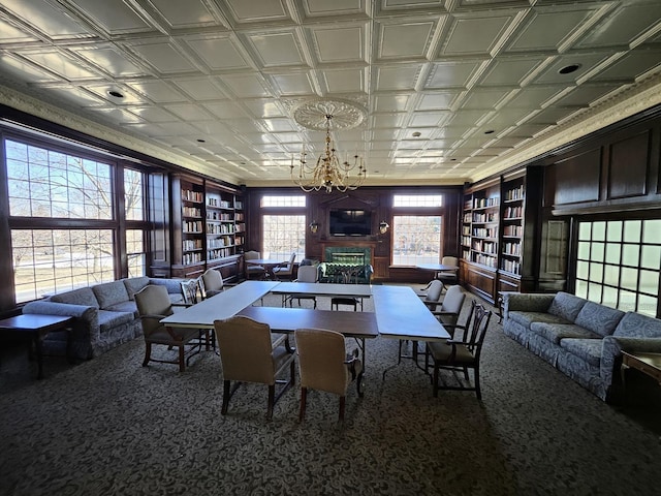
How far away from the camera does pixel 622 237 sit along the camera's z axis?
3.79m

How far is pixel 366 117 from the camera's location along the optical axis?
3732 millimetres

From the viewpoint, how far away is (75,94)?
10.8 ft

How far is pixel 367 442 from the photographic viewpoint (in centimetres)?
224

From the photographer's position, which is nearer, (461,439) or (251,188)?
(461,439)

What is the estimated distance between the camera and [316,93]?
10.4 ft

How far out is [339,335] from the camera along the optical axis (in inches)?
86.1

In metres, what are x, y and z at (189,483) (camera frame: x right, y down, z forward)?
(-0.94, 1.57, 1.88)

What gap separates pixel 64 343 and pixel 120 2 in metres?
3.84

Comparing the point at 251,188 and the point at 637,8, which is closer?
the point at 637,8

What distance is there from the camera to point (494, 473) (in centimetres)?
197

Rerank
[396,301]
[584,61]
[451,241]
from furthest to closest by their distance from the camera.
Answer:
[451,241] > [396,301] > [584,61]

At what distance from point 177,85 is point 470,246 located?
7.64 meters

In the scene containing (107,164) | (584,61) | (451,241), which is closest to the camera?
(584,61)

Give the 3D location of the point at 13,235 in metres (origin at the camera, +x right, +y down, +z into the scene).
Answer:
(-4.13, -0.17, 3.67)

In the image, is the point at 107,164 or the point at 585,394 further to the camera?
the point at 107,164

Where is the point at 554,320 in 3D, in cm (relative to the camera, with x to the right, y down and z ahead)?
(313, 102, 395)

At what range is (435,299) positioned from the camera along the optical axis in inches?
163

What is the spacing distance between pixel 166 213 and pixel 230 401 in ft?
15.4

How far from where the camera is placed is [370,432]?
92.8 inches

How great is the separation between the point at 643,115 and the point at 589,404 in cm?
304

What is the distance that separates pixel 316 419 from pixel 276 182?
24.9ft

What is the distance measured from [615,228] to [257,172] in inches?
287
